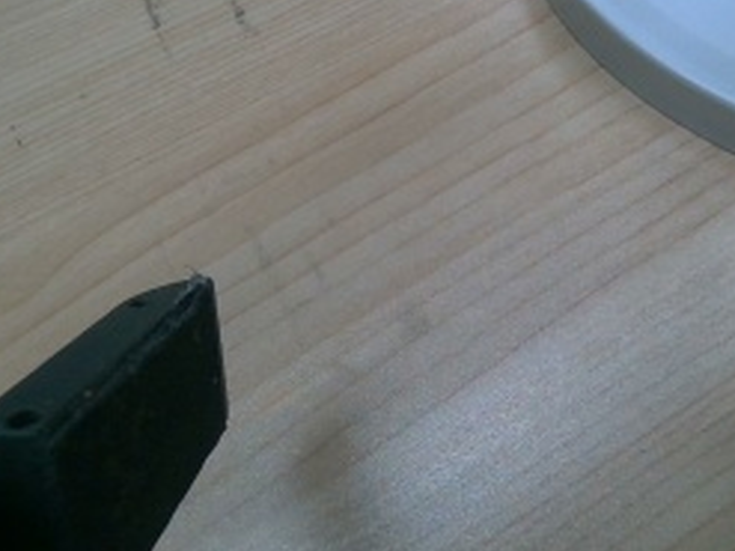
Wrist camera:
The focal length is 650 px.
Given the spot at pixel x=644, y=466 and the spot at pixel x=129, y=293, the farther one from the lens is the spot at pixel x=129, y=293.
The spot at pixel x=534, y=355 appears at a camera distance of 11.4 cm.
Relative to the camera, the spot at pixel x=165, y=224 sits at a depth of 14.5 cm.
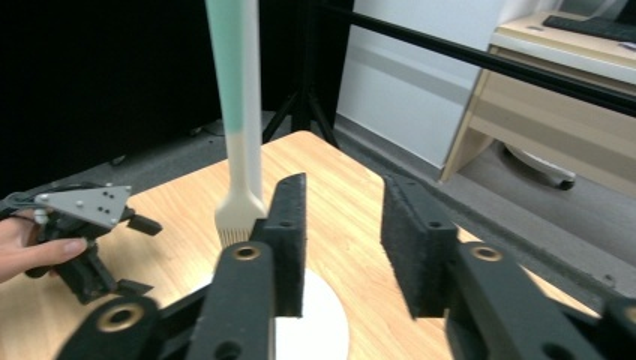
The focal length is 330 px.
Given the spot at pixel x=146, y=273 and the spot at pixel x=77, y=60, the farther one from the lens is the spot at pixel x=77, y=60.
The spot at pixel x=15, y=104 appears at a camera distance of 115.8 cm.
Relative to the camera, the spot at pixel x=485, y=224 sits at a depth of 146.2 cm.
